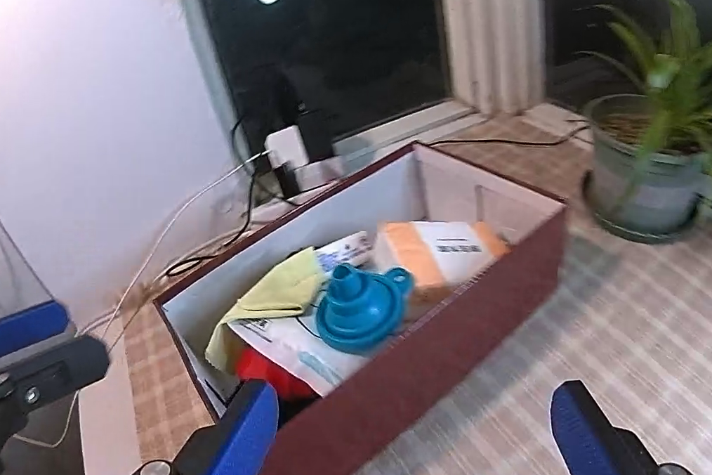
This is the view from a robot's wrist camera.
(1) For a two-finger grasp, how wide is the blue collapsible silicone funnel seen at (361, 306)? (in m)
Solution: 0.052
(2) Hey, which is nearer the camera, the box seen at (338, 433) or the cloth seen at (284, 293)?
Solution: box
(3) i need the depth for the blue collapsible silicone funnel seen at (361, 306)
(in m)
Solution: 0.271
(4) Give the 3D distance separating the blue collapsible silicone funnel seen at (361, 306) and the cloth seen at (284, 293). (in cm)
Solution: 8.7
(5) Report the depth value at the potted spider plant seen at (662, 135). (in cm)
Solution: 29.5
